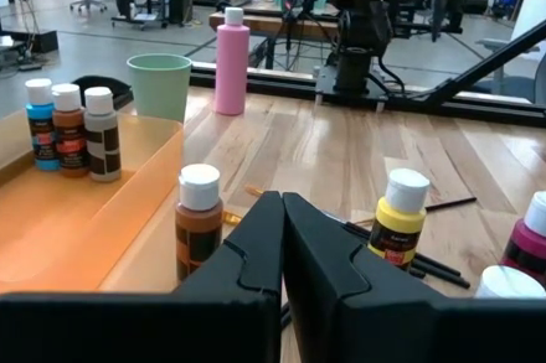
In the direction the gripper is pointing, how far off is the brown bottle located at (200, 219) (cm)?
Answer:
13.8 centimeters from the fingertips.
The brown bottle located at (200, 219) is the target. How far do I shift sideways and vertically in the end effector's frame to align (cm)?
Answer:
The sideways and vertical offset from the gripper's axis to the brown bottle located at (200, 219) is 3.9 centimeters to the left and 8.0 centimeters down.
